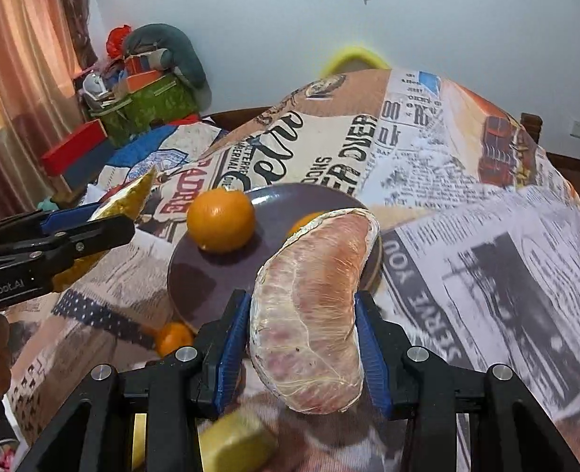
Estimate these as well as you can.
From the lens, the yellow-green stalk at 222,449 is about 4.8 in away.
Measured in 3D, the distance from the orange at 221,221 to the yellow-green stalk at 222,449 is 7.1 in.
Taking depth into account, the dark plate at 231,279 and the slimmer pomelo segment at 314,317 are 6.2 in apart.
The straight-line distance between pixel 60,313 and pixel 395,45 is 57.8 in.
